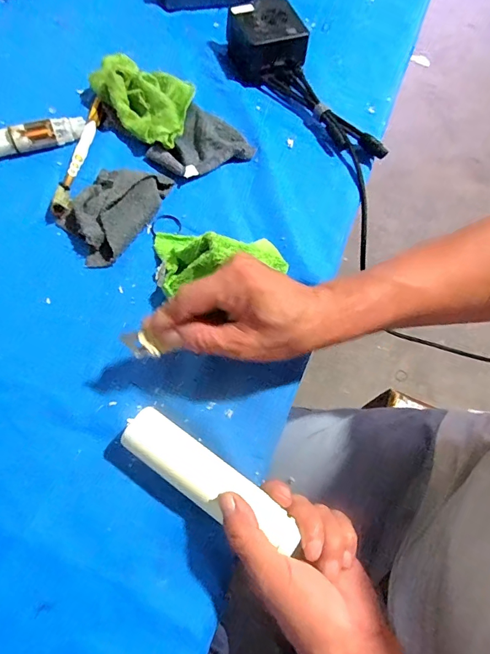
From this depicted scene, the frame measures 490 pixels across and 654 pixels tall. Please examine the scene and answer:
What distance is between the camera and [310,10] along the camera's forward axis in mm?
553

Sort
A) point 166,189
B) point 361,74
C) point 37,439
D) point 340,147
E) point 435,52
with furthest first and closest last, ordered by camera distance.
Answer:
point 435,52
point 361,74
point 340,147
point 166,189
point 37,439

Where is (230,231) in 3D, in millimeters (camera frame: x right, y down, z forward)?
(-16, -94, 404)

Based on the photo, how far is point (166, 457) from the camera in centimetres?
28.4

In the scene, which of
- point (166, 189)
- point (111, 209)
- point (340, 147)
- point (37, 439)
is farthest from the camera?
point (340, 147)

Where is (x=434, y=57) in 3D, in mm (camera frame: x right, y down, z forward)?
(668, -954, 1516)

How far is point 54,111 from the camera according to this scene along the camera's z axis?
453 mm

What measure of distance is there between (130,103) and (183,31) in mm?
166

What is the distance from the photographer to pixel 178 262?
0.365m

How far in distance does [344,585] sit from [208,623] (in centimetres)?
9.7

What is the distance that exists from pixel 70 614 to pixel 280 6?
0.622 m

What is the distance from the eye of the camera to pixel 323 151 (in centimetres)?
46.0

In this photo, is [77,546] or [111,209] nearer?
[77,546]

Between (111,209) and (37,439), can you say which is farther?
(111,209)

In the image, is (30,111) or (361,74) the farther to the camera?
(361,74)

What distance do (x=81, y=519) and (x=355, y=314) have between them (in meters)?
0.250

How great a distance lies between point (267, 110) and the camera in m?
0.476

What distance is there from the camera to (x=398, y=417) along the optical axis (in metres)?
0.418

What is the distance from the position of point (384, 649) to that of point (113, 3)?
74.1 cm

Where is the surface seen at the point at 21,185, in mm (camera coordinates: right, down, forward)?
(-228, -143, 407)

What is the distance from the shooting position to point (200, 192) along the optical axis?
1.359 ft

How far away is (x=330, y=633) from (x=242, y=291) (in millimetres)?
214

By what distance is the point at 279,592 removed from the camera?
0.781 ft
